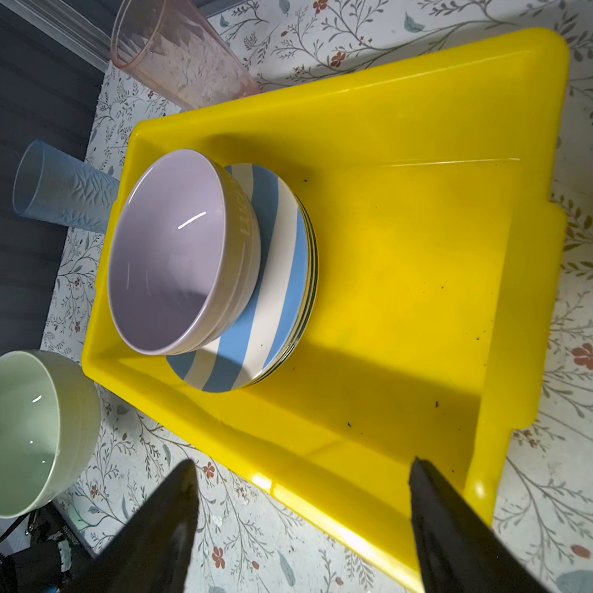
- Suppose the lilac bowl near (186,239) gets nudged to the left in the picture; would it end up more centred?
- No
- If we cropped this photo down to only its right half, would the lilac bowl near (186,239) still be in it?
- No
